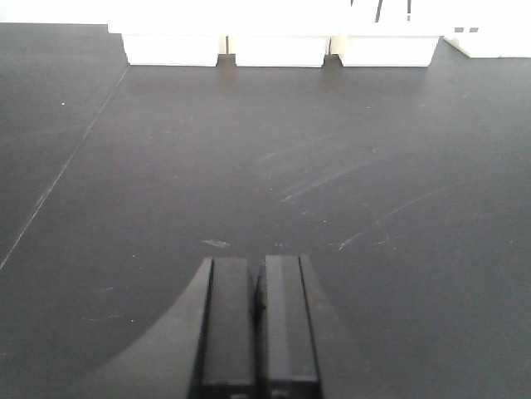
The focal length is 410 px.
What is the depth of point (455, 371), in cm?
23.3
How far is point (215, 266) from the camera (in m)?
0.10
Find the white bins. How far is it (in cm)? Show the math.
Position in the image: (278, 50)
Edges: (230, 33), (337, 33)
Size in the image = 337 - 230 = 107 px
Actual size ≈ 14.7 cm
Distance = focal length × actual size / size in the image = 410 × 14.7 / 107 = 56.3 cm
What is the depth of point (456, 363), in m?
0.24
